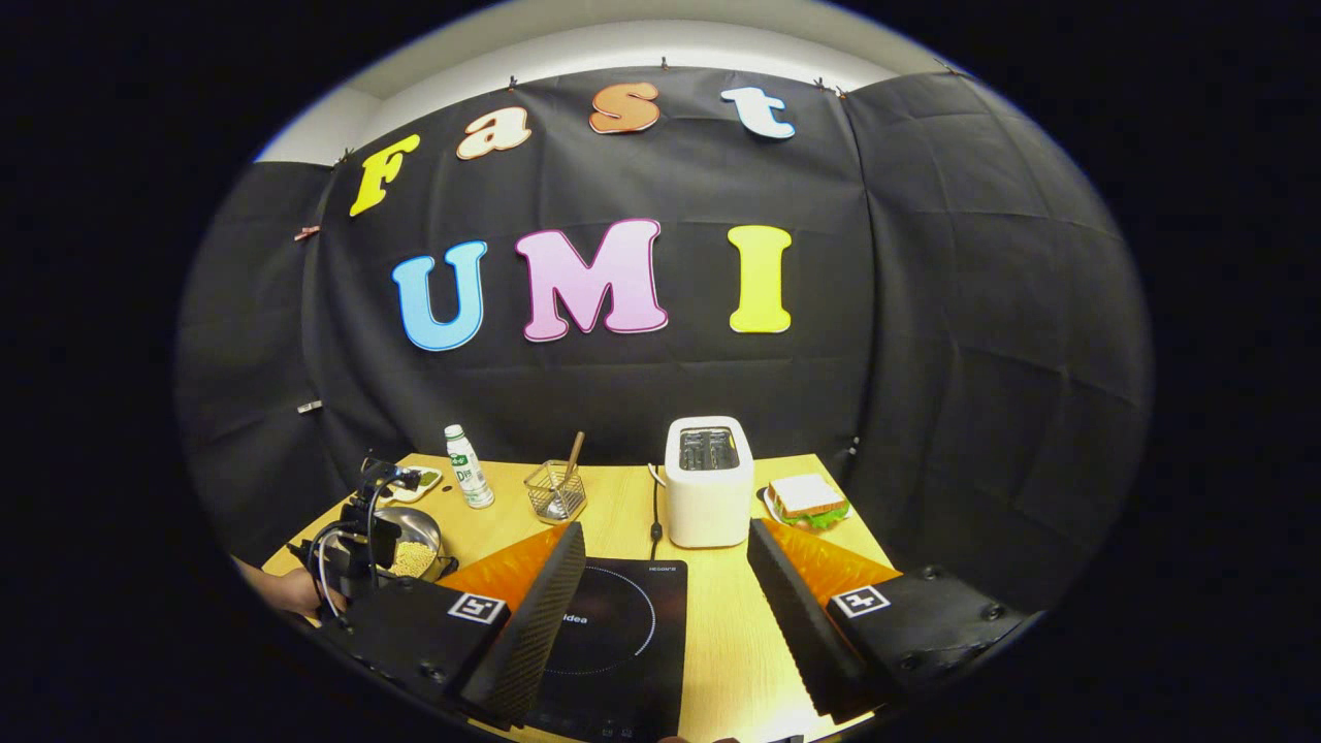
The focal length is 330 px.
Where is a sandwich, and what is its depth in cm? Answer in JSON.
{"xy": [805, 502], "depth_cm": 46.5}
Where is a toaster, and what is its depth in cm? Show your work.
Pixel: (708, 455)
Opposite edges: (667, 483), (753, 480)
Size in pixels = √((753 − 667)² + (483 − 480)²) = 86 px
Actual size ≈ 11.6 cm
Depth = focal length × actual size ÷ size in pixels = 330 × 11.6 ÷ 86 = 44.5 cm
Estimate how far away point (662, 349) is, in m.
0.828
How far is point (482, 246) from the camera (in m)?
0.727
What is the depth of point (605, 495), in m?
0.639
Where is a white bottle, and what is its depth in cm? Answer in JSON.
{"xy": [465, 462], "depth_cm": 55.7}
